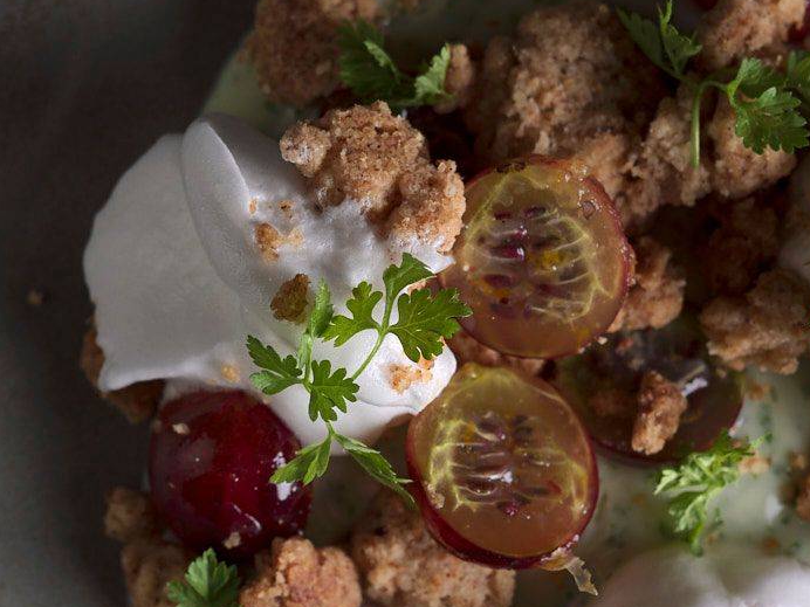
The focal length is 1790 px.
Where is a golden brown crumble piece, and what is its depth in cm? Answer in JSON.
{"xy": [565, 91], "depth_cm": 20.5}
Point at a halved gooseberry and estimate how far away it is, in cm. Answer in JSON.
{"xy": [502, 468], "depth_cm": 20.1}
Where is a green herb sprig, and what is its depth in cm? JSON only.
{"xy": [762, 87], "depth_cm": 20.0}
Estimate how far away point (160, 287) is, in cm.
20.6
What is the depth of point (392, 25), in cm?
21.6
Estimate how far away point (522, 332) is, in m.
0.20
